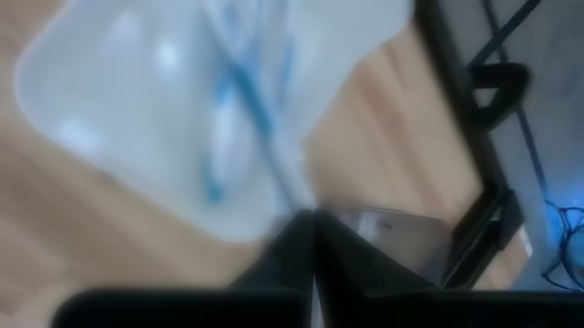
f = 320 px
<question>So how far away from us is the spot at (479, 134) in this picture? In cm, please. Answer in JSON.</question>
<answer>{"result_cm": 38}</answer>
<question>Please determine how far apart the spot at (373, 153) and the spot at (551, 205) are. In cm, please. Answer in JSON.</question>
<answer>{"result_cm": 281}</answer>
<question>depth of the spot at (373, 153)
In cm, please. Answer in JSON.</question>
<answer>{"result_cm": 33}</answer>
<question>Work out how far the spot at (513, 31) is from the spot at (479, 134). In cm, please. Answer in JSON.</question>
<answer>{"result_cm": 196}</answer>
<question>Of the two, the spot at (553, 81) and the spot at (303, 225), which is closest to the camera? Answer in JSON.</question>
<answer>{"result": "spot at (303, 225)"}</answer>
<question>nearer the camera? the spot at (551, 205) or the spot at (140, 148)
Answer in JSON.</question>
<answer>{"result": "spot at (140, 148)"}</answer>
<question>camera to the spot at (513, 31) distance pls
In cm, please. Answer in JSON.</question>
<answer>{"result_cm": 187}</answer>
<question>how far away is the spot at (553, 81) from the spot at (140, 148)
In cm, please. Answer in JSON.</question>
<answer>{"result_cm": 272}</answer>
